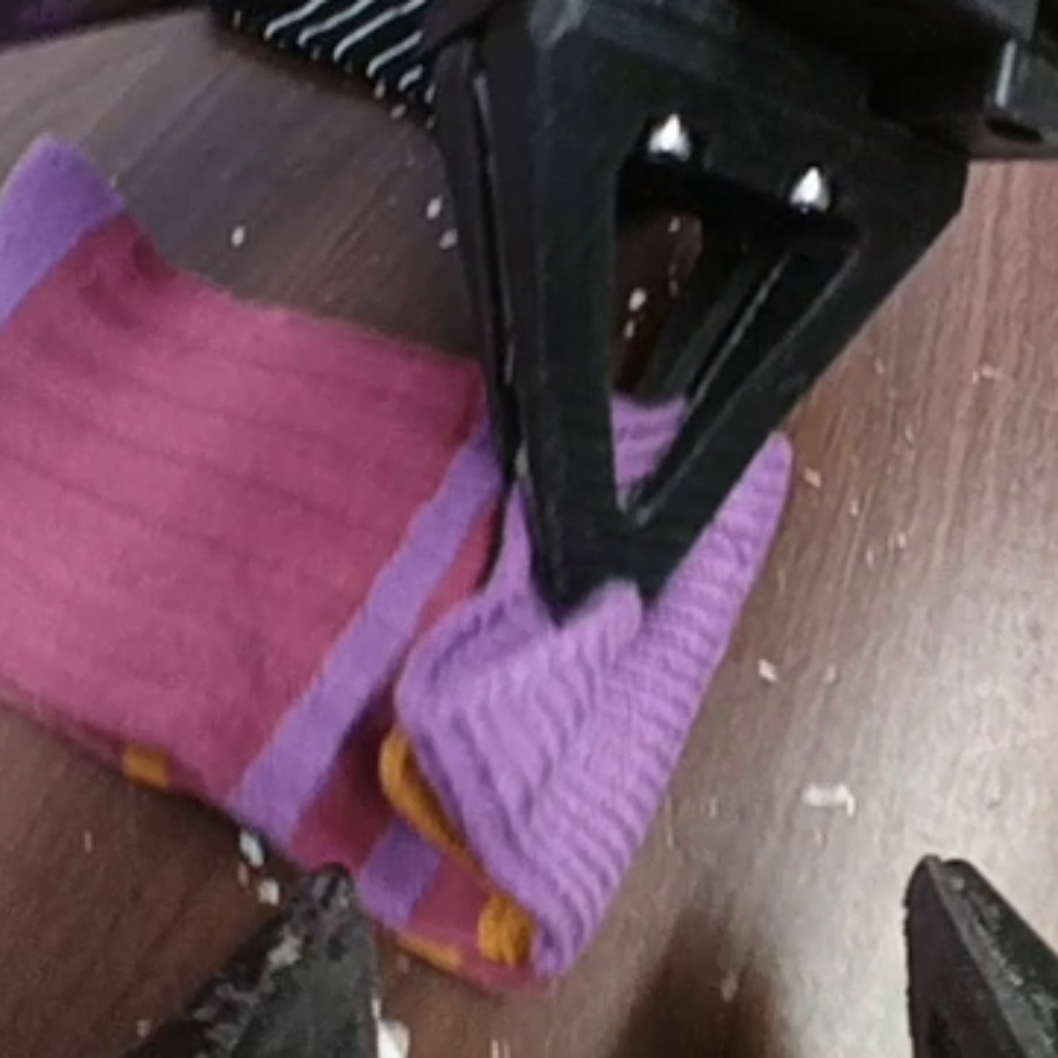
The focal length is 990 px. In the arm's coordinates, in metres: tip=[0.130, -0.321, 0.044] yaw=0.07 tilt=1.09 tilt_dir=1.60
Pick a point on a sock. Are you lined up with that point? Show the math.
Sock: at (171, 511)
Going straight down, the gripper lands at: (626, 949)
Error right in the picture ≈ -0.073 m
Error up in the picture ≈ 0.059 m
Picture right, in the arm's axes = (cos(yaw), sin(yaw)) = (cos(0.07), sin(0.07)) = (0.998, 0.070)
Picture up, in the arm's axes = (-sin(yaw), cos(yaw)) = (-0.070, 0.998)
Move = error right × picture right + error up × picture up = -0.073 × (0.998, 0.070) + 0.059 × (-0.070, 0.998) = (-0.077, 0.054) m
Target = tip + move = (0.130, -0.321) + (-0.077, 0.054) = (0.053, -0.267) m
Distance to move = √((-0.077)² + 0.054²) = 0.094 m
Lined up (within 0.02 m)? 0.094 ≥ 0.02, so no
